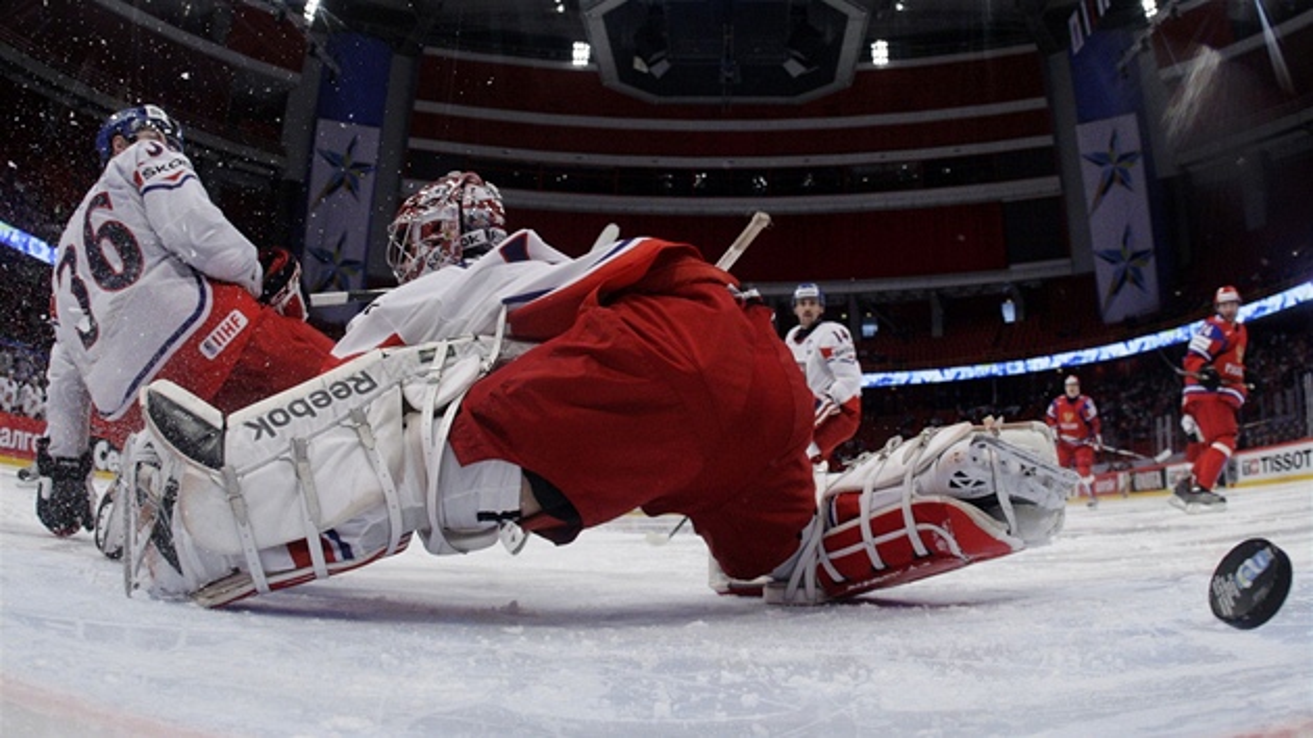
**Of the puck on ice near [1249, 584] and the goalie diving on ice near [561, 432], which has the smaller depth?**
The puck on ice.

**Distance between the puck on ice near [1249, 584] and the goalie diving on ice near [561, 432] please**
I'd say 0.84 metres.

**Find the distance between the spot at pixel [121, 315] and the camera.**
It's about 2.31 metres away.

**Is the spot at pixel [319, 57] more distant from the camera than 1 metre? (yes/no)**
yes

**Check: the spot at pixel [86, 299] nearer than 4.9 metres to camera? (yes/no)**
yes

